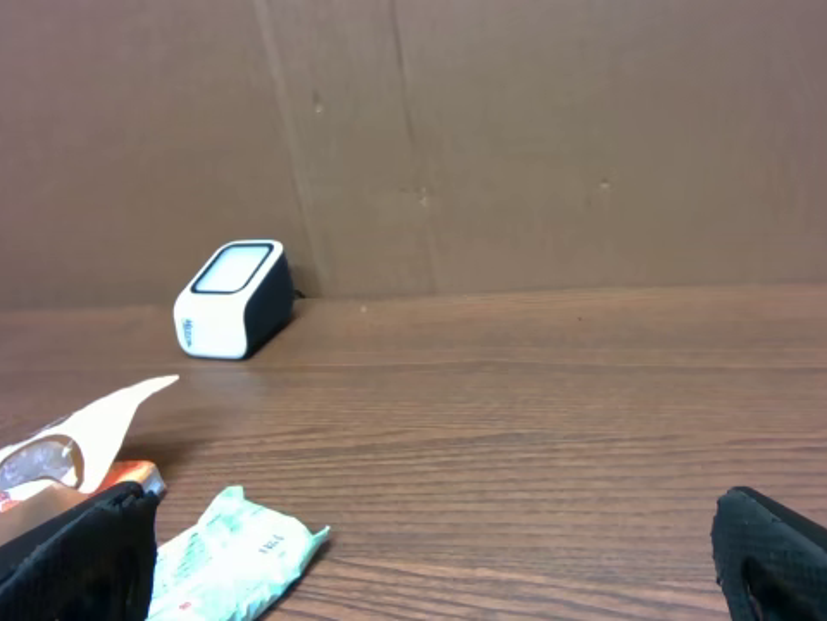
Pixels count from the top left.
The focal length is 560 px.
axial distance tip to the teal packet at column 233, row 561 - 14.9cm
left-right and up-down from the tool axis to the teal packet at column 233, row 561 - 12.0cm left / 18.4cm down
